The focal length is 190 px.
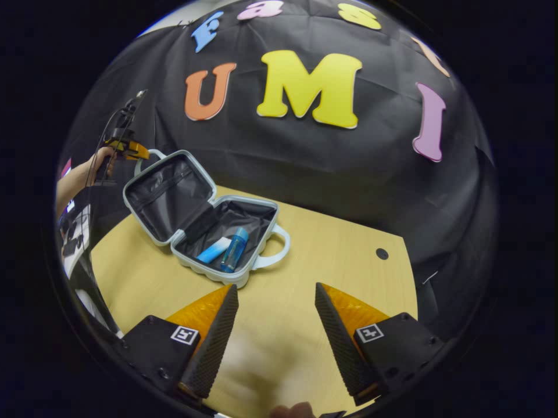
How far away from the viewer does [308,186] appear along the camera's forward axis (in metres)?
0.68

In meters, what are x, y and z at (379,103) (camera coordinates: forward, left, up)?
(0.424, -0.314, 0.376)

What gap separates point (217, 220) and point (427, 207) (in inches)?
29.23

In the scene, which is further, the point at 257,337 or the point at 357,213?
the point at 357,213

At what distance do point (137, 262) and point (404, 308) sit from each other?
73.4cm

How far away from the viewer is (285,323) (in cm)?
31.4

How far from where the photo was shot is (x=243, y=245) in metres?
0.47

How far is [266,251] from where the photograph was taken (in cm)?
51.2

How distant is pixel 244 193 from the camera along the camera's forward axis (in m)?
0.79

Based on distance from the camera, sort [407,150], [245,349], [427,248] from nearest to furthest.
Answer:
1. [245,349]
2. [407,150]
3. [427,248]

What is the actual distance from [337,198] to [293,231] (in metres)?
0.22

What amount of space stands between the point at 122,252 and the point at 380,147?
90.1 centimetres

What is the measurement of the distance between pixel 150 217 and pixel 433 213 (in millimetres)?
936

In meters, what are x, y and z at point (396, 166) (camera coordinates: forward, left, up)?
(0.501, -0.384, 0.160)

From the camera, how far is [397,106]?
0.40 m

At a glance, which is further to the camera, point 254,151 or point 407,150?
point 254,151

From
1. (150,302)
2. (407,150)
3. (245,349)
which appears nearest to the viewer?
(245,349)

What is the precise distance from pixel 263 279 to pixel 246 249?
0.10 metres

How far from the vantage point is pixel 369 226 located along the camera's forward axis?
0.66 m

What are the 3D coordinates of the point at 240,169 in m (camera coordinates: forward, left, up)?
(0.729, 0.158, 0.183)

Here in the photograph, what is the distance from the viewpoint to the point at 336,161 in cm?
58.4

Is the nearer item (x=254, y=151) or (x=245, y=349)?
(x=245, y=349)

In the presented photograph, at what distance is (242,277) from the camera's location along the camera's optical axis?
14.07 inches
